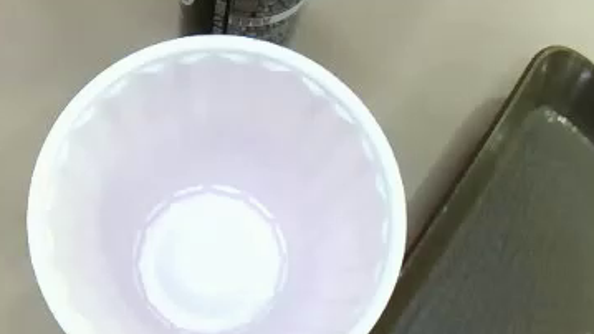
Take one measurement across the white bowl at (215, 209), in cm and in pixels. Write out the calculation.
Physical size: about 9.6 cm
Edge pixels: (28, 220), (404, 220)
Size in the image = 404 - 28 = 376 px
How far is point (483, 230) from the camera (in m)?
0.267
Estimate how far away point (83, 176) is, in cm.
15.8
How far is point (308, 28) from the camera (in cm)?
27.6
